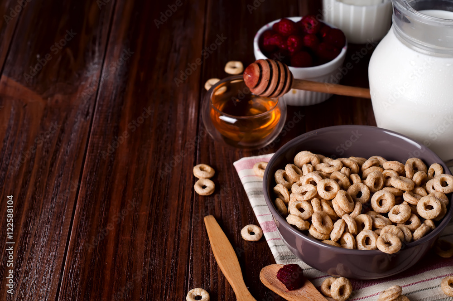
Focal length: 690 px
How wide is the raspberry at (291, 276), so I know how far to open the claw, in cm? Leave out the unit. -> 1.9
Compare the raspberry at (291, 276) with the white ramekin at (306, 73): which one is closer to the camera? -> raspberry
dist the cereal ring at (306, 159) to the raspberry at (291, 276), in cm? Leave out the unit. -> 10.0
